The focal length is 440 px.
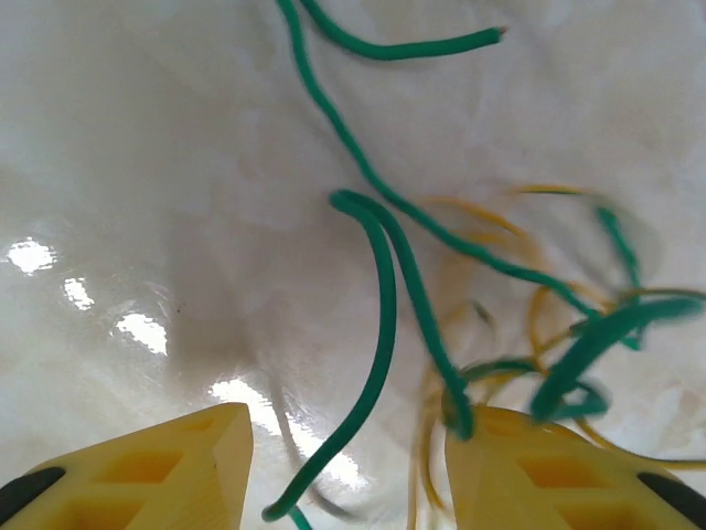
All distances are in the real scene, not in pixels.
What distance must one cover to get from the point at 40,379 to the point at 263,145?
0.075 metres

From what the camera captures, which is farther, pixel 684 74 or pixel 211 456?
pixel 684 74

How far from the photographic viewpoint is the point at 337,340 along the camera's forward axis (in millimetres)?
111

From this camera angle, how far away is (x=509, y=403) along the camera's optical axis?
0.125 metres

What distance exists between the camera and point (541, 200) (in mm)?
109

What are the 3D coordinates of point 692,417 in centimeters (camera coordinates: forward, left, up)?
(13.9, -11.3, -4.8)

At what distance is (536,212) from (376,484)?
0.088m

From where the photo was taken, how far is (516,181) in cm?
10.7

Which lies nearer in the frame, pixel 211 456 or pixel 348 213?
pixel 211 456

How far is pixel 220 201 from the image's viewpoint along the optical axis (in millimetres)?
96

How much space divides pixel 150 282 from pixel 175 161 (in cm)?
2.8

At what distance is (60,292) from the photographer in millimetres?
96

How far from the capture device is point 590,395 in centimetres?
12.9

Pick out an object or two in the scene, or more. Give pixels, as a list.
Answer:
- green cable [385, 289]

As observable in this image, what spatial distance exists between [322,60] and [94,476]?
0.283 feet

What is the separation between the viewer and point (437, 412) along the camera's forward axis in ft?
0.400

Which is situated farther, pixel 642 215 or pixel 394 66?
pixel 642 215

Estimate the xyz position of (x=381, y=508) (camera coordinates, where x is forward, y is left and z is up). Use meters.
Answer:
(0.128, -0.011, -0.071)
